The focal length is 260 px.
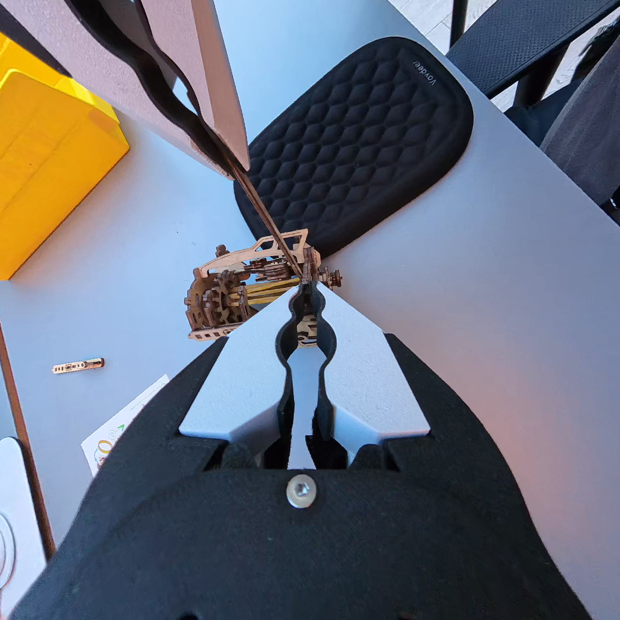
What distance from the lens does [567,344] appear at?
0.524 feet

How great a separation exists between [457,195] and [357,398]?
0.597 ft

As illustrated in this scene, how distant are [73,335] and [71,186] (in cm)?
17.4

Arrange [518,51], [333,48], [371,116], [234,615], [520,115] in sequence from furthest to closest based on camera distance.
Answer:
[520,115] > [518,51] > [333,48] > [371,116] > [234,615]

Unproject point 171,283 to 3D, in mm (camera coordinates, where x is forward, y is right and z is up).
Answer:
(266, -142, 27)

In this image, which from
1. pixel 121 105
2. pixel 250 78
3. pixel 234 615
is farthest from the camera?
pixel 250 78

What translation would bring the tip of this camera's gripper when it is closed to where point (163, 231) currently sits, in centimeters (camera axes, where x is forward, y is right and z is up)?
(12.3, -15.5, 6.9)

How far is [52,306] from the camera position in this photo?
0.325m

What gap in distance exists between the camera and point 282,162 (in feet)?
0.710

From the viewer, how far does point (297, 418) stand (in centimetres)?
21.1

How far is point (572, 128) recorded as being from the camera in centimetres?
21.5

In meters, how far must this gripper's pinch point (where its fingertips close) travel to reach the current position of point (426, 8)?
1.415

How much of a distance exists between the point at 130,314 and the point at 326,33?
1.083ft

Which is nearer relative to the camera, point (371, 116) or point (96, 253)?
point (371, 116)

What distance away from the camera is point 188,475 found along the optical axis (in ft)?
0.184

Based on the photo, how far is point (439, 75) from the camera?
0.181m

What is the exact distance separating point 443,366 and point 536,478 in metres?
0.082

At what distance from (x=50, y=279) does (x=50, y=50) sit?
13.54 inches

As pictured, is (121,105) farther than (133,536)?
Yes

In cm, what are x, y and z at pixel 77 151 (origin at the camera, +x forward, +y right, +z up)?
(27.4, -24.5, 16.6)

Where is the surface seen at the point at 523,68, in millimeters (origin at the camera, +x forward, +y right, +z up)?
(283, 232, 263)

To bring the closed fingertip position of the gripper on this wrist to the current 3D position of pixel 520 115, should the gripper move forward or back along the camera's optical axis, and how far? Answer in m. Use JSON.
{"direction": "forward", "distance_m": 0.166}

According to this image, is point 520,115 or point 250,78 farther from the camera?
point 520,115

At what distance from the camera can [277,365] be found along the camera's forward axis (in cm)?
8.3

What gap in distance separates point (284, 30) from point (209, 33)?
23.1 centimetres

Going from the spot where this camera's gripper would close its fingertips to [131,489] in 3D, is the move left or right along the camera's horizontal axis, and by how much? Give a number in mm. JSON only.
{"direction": "left", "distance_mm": 37}

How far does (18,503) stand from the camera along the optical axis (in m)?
0.308
